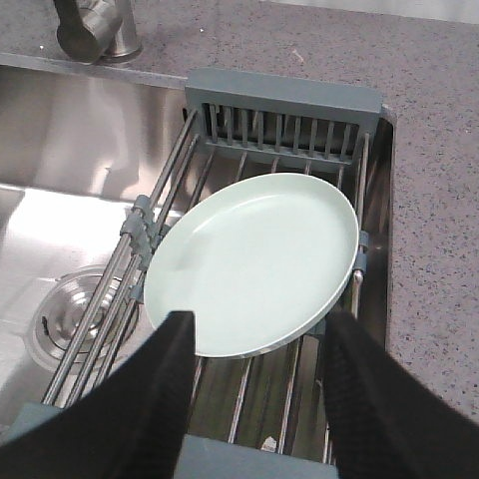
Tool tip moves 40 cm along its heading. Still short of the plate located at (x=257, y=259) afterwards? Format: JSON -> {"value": false}
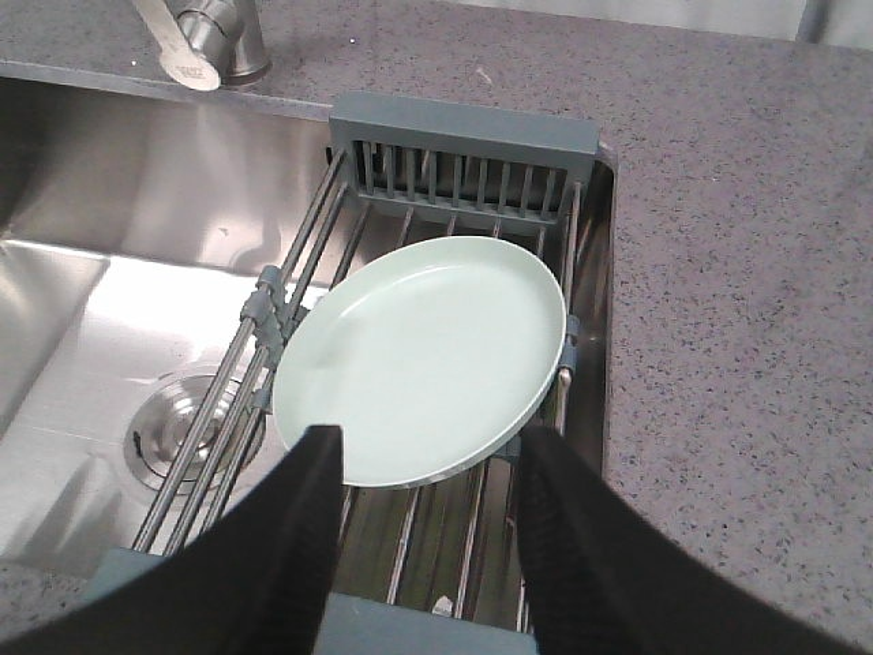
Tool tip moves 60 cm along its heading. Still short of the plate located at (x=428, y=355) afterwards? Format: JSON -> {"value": false}
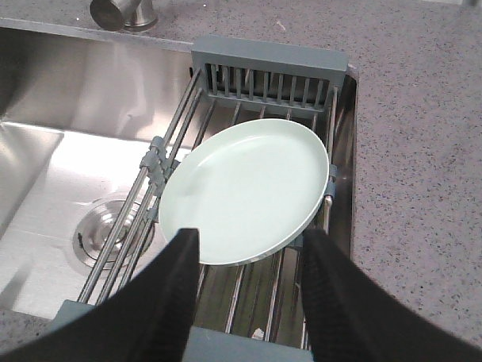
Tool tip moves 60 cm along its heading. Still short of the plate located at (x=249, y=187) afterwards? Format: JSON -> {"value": false}
